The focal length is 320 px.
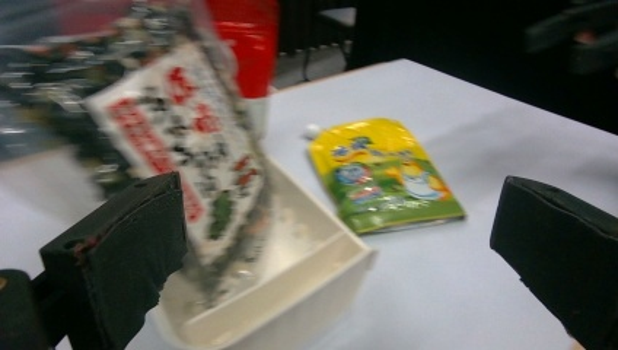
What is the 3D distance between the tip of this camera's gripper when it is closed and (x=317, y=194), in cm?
24.9

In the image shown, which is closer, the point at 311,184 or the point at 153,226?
the point at 153,226

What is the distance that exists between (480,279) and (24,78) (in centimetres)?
34.4

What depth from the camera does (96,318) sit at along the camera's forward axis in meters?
0.056

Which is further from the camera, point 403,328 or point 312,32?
point 312,32

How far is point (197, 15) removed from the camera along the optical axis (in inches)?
8.88

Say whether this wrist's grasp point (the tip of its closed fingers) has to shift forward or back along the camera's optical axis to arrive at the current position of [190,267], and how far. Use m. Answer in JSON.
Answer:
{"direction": "forward", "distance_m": 0.078}

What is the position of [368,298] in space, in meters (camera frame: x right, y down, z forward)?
(0.049, 0.103, 0.265)

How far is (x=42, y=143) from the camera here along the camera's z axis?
0.142 m

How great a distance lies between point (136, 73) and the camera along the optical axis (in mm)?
172

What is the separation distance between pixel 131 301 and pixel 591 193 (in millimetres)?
495

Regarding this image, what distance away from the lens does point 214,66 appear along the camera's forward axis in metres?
0.231

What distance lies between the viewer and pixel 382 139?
1.452 feet

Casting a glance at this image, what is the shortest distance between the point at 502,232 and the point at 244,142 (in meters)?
0.199

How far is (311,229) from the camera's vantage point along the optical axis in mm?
295

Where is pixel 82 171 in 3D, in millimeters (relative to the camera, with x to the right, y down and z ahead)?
(-108, -2, 150)

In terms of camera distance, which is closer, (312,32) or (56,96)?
(56,96)

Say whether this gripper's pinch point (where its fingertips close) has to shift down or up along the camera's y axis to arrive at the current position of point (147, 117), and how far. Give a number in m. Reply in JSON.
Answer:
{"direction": "up", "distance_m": 0.039}

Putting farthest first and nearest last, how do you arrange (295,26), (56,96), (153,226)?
(295,26) → (56,96) → (153,226)

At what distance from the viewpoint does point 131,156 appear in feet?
0.531

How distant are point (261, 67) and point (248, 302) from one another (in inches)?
7.53

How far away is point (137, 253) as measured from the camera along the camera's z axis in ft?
0.219

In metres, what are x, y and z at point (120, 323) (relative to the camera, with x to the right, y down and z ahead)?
(-0.037, 0.029, 0.061)

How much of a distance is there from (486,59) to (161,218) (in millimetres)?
1129

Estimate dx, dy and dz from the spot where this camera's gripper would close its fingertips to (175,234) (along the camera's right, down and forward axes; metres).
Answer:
(-0.044, 0.008, -0.033)

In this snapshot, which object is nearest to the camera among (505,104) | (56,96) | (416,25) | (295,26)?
(56,96)

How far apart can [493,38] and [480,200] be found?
31.67 inches
